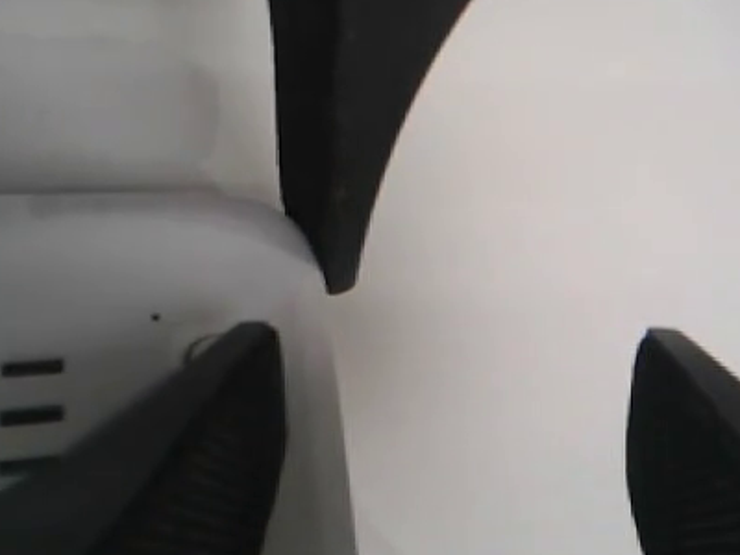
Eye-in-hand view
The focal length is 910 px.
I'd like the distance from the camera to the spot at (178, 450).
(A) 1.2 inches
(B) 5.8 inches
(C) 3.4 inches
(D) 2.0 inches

C

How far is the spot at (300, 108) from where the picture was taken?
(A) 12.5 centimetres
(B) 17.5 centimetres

A

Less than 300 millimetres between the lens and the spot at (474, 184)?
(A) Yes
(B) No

A

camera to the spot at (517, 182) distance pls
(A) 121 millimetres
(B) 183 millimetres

B

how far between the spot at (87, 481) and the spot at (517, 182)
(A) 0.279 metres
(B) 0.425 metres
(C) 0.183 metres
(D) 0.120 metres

D

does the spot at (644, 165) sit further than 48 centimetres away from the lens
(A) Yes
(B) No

B

